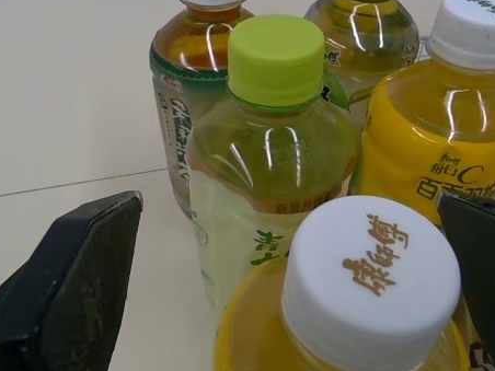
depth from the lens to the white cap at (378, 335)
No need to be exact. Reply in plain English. 0.07 m from the camera.
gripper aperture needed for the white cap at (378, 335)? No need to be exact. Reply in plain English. About 0.03 m.
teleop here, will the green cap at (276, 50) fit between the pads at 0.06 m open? Yes
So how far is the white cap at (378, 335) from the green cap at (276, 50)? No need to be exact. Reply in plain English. roughly 0.08 m
